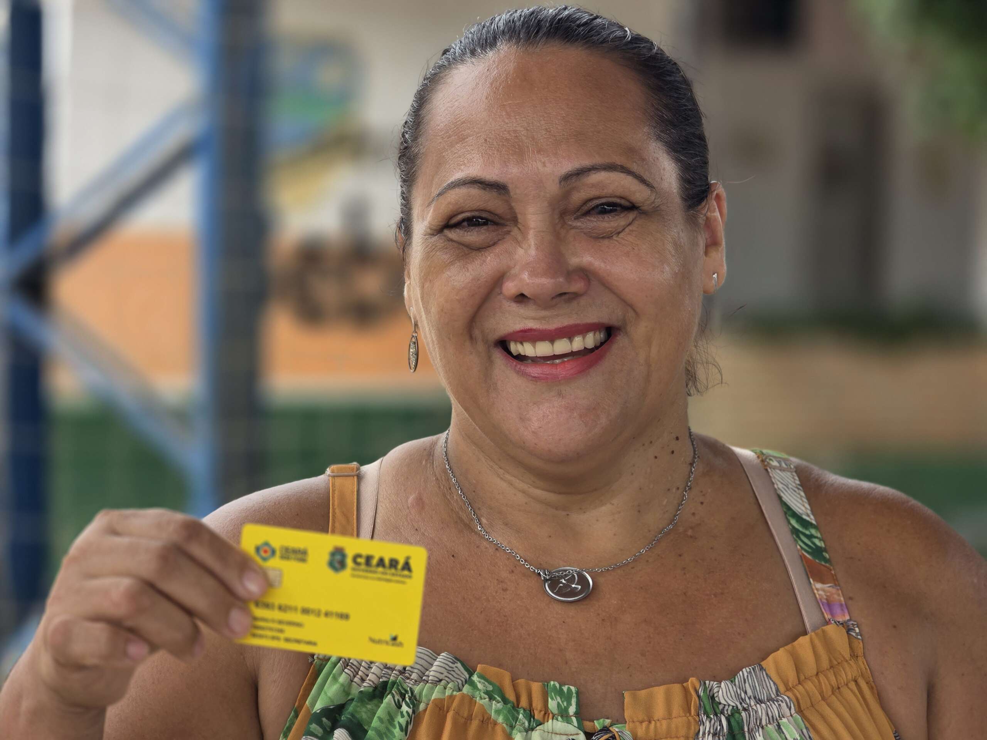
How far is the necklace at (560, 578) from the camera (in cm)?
164.0
